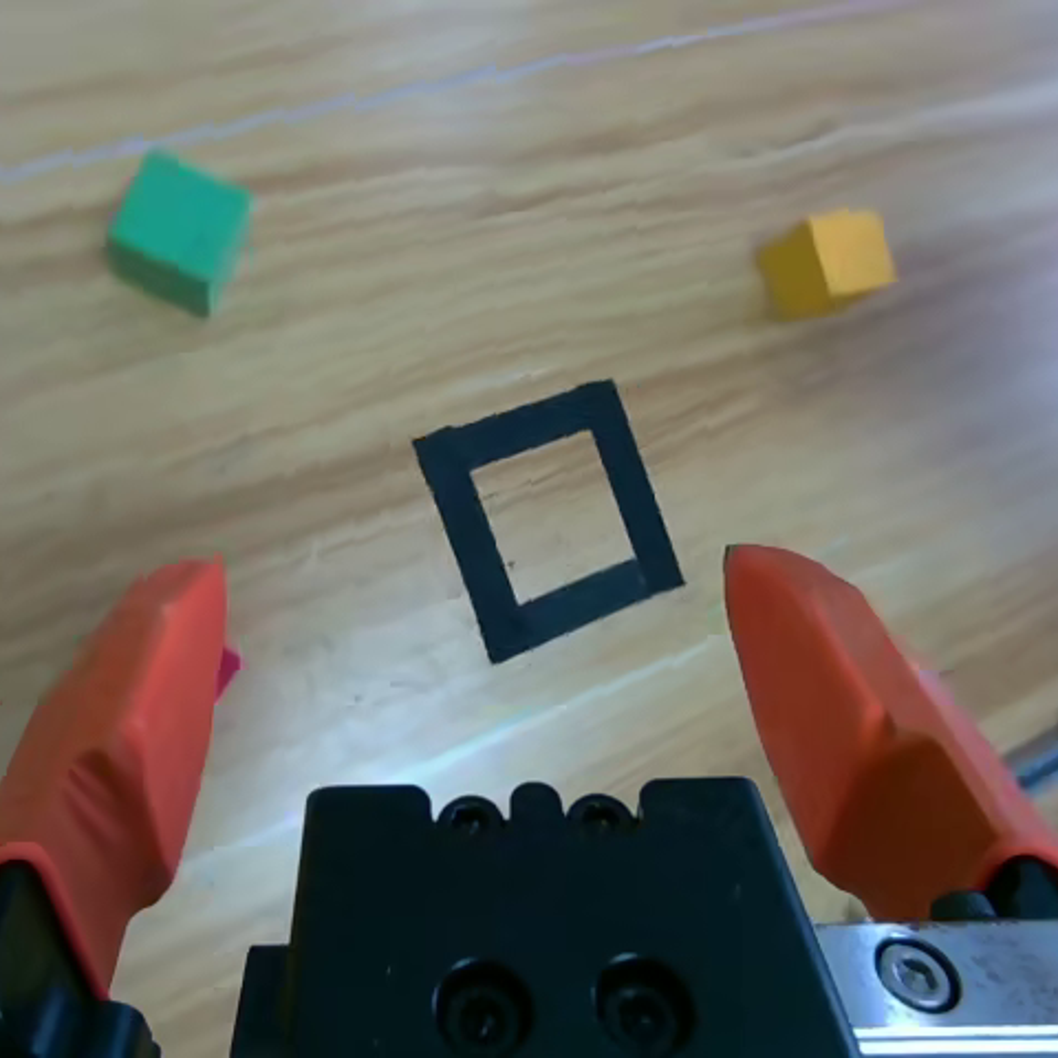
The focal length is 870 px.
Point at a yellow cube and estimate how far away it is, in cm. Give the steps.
Pixel: (823, 258)
Edges: (805, 219), (845, 302)
Size in the image = sqrt((845 - 805)^2 + (302 - 219)^2) = 92 px
True size ≈ 4.2 cm
Distance = focal length * true size / size in the image = 870 * 4.2 / 92 = 39.7 cm
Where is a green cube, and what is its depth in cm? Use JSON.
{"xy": [179, 228], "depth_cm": 32.1}
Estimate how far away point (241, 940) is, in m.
0.335
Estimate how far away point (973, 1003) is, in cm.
6.7
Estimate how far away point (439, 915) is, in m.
0.069
